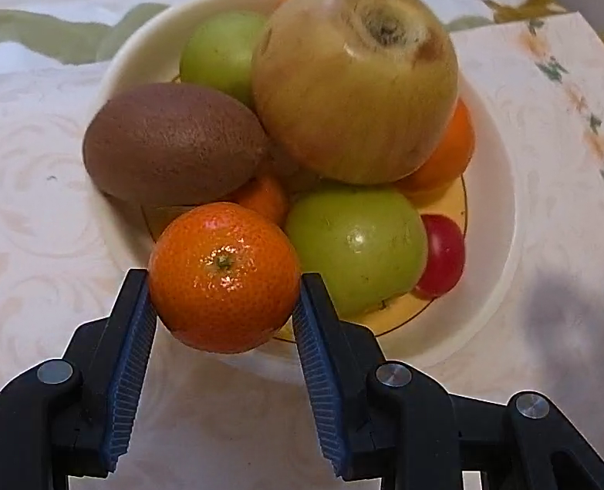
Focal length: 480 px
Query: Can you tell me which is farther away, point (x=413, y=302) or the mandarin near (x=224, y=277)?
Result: Point (x=413, y=302).
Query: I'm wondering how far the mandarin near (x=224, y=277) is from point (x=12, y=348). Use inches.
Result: About 4.7 in.
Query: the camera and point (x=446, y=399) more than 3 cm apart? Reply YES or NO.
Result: YES.
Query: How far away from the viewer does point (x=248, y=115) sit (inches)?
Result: About 5.9 in.
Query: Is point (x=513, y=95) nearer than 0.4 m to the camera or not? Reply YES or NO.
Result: YES.
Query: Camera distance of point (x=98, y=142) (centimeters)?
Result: About 14.1 cm.
